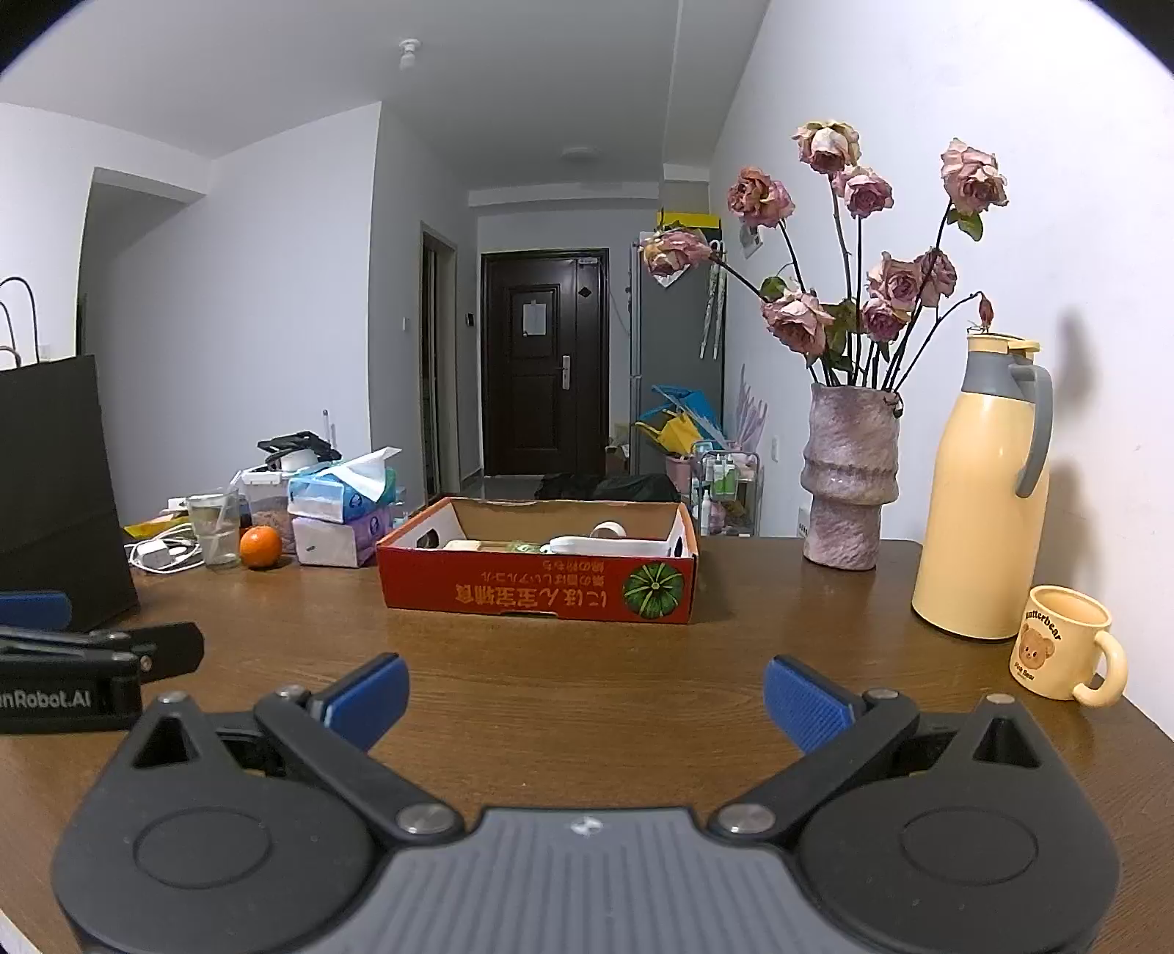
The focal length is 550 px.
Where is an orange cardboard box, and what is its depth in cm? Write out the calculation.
Pixel: (536, 591)
Opposite edges: (376, 552), (698, 565)
Apparent span = √((698 - 376)² + (565 - 552)²) = 322 px
Actual span ≈ 32.3 cm
Distance from the camera = focal length × actual span / apparent span = 550 × 32.3 / 322 = 55.2 cm
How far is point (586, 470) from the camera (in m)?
5.01
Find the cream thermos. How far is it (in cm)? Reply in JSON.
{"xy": [980, 500], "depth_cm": 43.5}
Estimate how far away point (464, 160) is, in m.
3.40
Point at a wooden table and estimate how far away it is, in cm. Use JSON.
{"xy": [588, 676], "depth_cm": 43.5}
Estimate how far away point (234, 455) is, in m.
2.83
